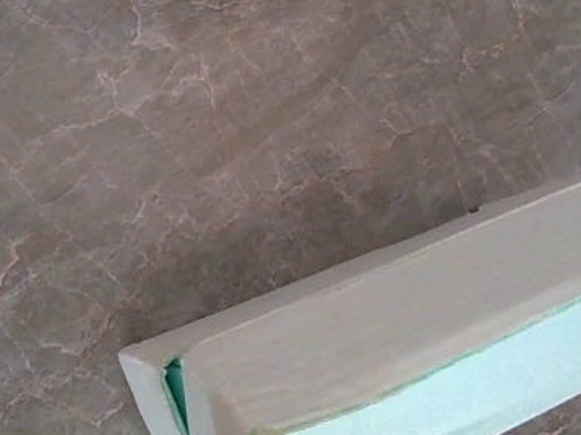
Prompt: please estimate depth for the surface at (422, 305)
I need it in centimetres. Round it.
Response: 12 centimetres

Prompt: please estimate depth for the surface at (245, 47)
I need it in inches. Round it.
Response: 9 inches

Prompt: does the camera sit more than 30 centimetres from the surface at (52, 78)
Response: no

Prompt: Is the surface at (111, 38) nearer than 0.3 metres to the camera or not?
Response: yes

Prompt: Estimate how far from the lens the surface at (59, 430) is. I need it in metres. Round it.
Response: 0.20 metres

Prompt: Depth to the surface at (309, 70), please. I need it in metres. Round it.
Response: 0.24 metres

